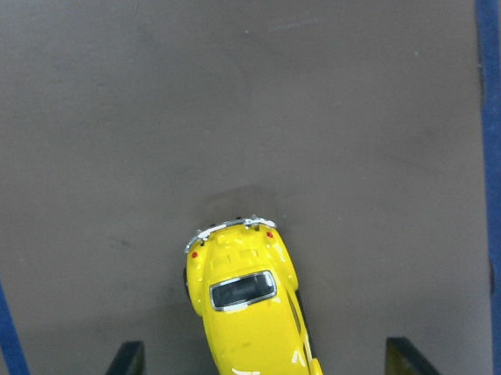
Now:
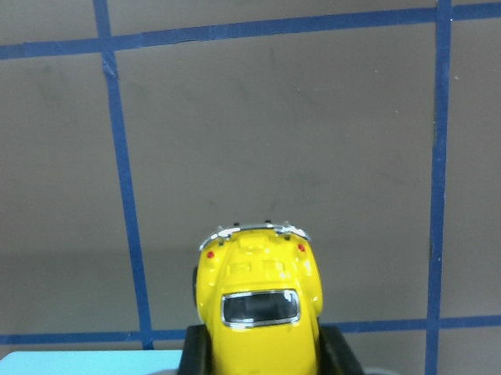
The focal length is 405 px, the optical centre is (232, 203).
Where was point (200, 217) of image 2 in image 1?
[109, 269]
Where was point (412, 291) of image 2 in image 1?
[468, 344]
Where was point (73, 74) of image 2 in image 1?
out of view
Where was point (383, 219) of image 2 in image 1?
[412, 237]
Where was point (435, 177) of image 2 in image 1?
[489, 158]
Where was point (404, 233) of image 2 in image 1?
[448, 255]
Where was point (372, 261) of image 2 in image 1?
[401, 306]
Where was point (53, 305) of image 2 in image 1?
out of view
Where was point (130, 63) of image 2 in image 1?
out of view
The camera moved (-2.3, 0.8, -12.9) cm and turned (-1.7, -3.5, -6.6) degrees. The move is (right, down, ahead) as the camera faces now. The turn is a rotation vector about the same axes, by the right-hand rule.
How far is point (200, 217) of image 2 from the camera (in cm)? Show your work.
Same point in image 1: (109, 269)
Lens distortion: small
With the camera's turn undone = (109, 269) rotated by (1.7, 3.5, 6.6) degrees = (130, 243)
Disparity in x = 130 − 200 = -70 px
Pixels from centre = 130 − 232 = -102 px
Depth = (focal length × move right − pixels from centre × move ahead) ÷ disparity = (405 × (-2.3) − (-102) × (-12.9)) ÷ (-70) = (-931.5 − 1315.8) ÷ (-70) = -2247.3 ÷ (-70) = 32.1 cm
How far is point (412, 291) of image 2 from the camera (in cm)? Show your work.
Same point in image 1: (468, 344)
Lens distortion: small
With the camera's turn undone = (468, 344) rotated by (1.7, 3.5, 6.6) degrees = (482, 364)
Disparity in y = 364 − 291 = 73 px
Pixels from centre = 364 − 203 = 161 px
Depth = (focal length × move down − pixels from centre × move ahead) ÷ disparity = (405 × 0.8 − 161 × (-12.9)) ÷ 73 = (324 − (-2076.9)) ÷ 73 = 2400.9 ÷ 73 = 32.9 cm
